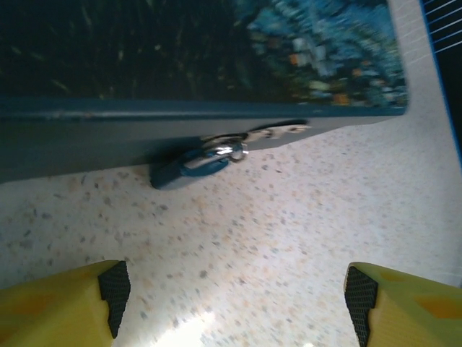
- If a curtain were drawn across the photo starting from the left edge, would the box @ (108, 137) be hidden before the centre is?
- Yes
- Imagine arms parked at each side of the frame. Which arm, right or left, would need to stretch more to reach the box @ (108, 137)?
- Right
